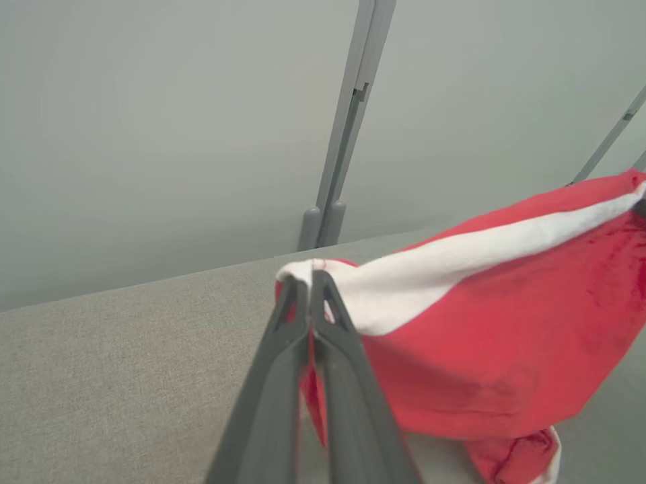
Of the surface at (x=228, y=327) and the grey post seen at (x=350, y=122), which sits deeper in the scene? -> The grey post seen at (x=350, y=122) sits farther back.
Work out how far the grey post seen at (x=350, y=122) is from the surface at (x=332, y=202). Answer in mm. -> 173 mm
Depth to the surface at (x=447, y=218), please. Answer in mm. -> Close to 983 mm.
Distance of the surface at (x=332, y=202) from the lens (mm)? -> It's about 731 mm away.
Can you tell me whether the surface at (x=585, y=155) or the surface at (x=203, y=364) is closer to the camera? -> The nearer one is the surface at (x=203, y=364).
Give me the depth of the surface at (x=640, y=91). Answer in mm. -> Somewhere near 948 mm.
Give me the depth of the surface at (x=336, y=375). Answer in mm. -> The surface at (x=336, y=375) sits about 71 mm away.
